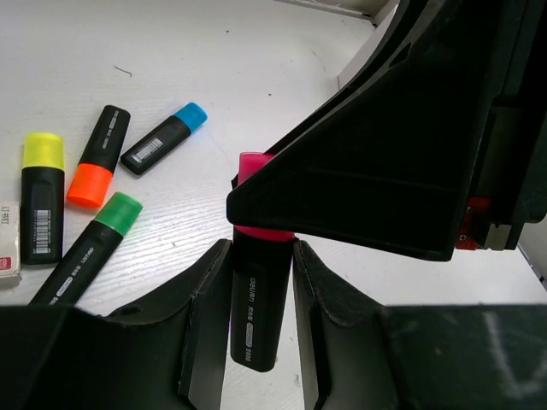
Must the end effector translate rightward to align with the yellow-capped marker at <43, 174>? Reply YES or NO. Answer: NO
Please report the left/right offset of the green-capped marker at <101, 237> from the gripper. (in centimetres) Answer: 13 centimetres to the left, roughly.
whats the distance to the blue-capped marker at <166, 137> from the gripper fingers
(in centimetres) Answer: Estimated at 22 centimetres.
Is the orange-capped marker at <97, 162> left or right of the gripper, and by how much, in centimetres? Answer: Close to 14 centimetres to the left.
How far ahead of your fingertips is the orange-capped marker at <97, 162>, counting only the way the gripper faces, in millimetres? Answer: Still 122 millimetres.
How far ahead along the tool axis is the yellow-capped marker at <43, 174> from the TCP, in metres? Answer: About 0.10 metres along the axis.
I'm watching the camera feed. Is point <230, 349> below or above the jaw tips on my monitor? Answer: Point <230, 349> appears below the jaw tips in the image.
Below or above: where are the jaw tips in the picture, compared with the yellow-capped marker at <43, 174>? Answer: In the picture, the jaw tips are below the yellow-capped marker at <43, 174>.
